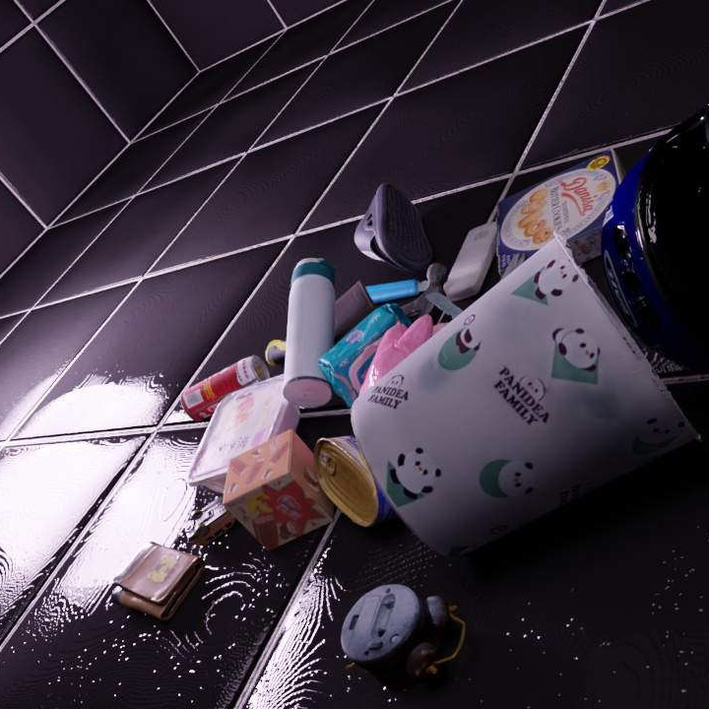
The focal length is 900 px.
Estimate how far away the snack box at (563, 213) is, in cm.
120.9
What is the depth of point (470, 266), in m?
1.270
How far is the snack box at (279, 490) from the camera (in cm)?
106.1
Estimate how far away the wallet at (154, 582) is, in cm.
112.4
